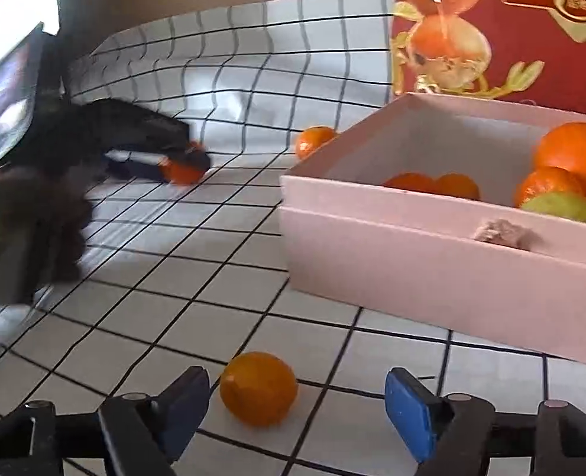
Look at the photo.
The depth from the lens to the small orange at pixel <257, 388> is 156 millimeters.
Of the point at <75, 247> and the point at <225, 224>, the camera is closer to the point at <75, 247>.
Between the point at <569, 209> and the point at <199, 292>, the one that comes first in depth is the point at <569, 209>.
